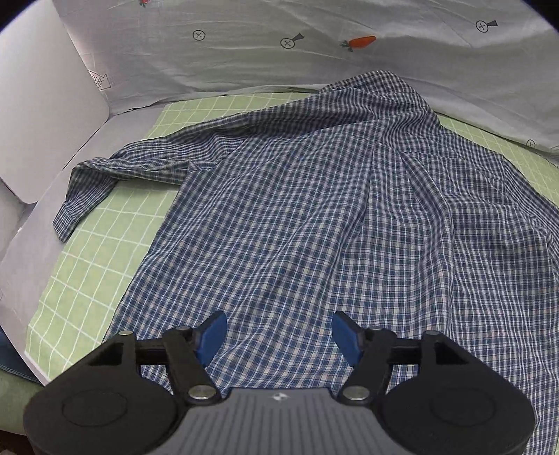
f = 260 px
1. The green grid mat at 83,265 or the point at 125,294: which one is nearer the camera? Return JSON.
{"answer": "point at 125,294"}
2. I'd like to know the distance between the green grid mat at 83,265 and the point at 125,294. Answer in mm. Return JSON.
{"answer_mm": 118}
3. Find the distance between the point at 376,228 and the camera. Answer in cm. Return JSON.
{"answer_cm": 27.2}
